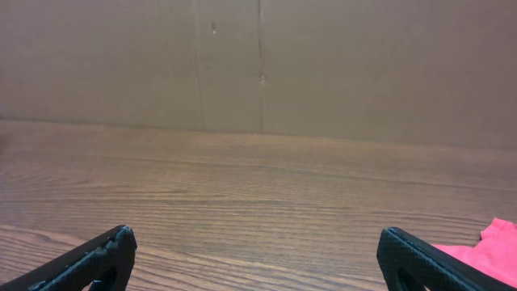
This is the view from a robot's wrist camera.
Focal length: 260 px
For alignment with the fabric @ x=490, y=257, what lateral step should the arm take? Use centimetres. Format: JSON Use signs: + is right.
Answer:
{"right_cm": 27.1}
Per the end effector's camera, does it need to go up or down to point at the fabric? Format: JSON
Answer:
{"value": "down"}
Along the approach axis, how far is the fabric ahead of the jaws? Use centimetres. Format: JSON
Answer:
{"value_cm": 15.1}
